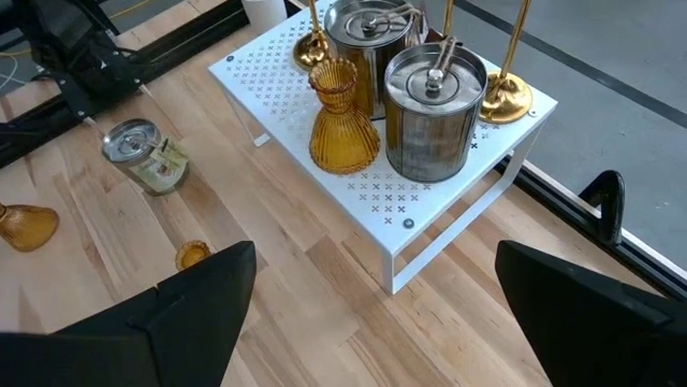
<question>On which side, left or right, of the fingers is the silver tin at column 430, row 116?</question>
<answer>right</answer>
<question>Range to the silver tin at column 430, row 116 in cm?</question>
<answer>24.2</answer>
<question>In the gripper's camera frame: up or down to point at the silver tin at column 430, row 116?</question>
<answer>up</answer>
